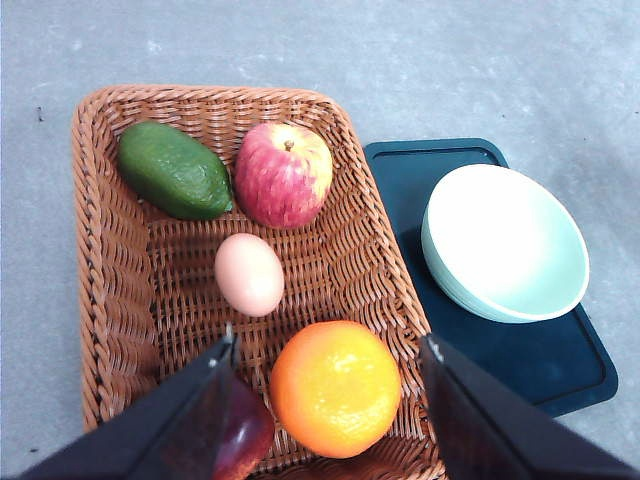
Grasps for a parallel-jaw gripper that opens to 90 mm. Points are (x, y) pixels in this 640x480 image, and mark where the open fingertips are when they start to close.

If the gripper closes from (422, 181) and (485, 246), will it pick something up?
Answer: Yes

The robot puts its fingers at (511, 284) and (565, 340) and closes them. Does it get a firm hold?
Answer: Yes

